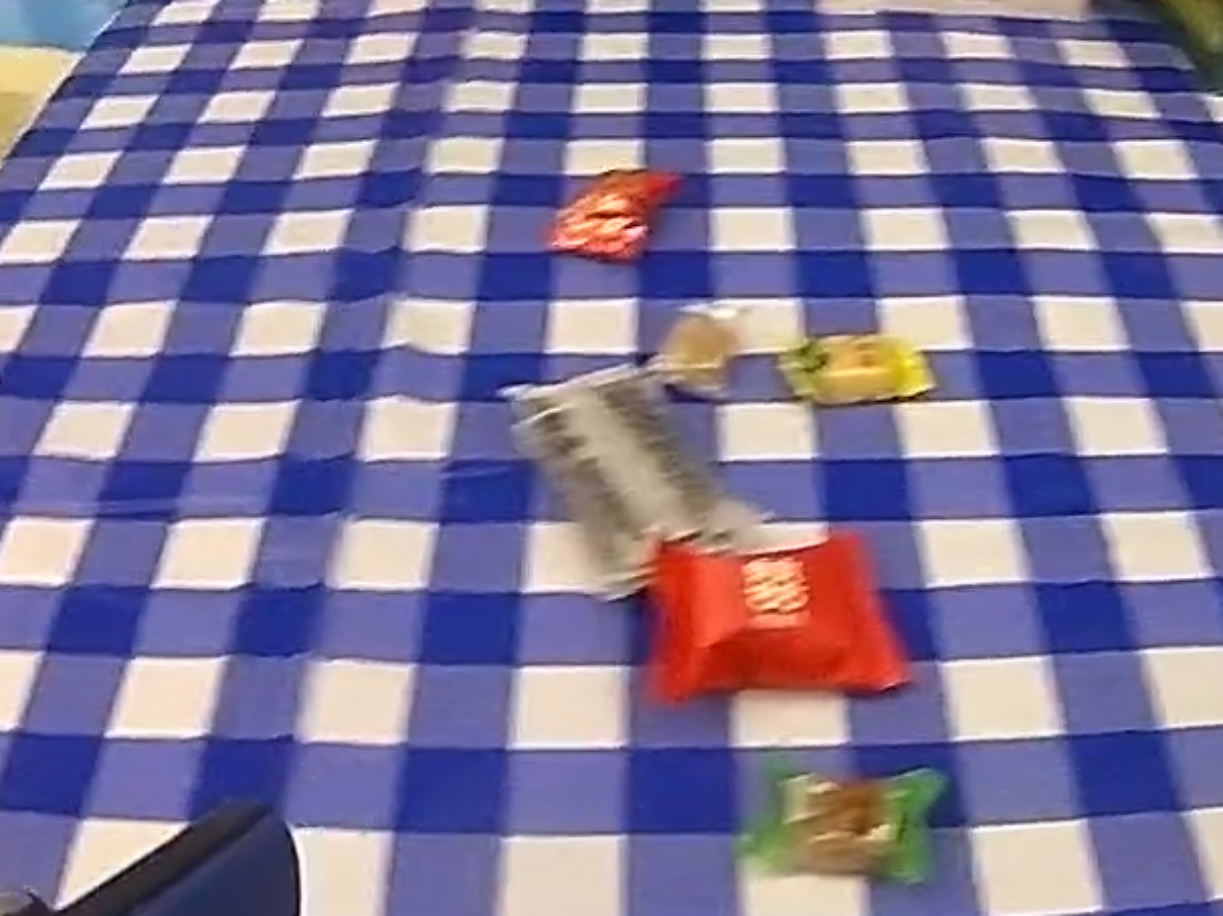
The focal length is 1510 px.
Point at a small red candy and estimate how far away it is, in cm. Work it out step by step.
Pixel: (736, 617)
Edges: (772, 553), (779, 687)
Apparent size = √((779 - 772)² + (687 - 553)²) = 134 px
Actual size ≈ 3.4 cm
Distance = focal length · actual size / apparent size = 1510 · 3.4 / 134 = 38.3 cm
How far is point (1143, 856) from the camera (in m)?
0.347
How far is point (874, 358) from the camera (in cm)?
47.6
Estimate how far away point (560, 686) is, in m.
0.384
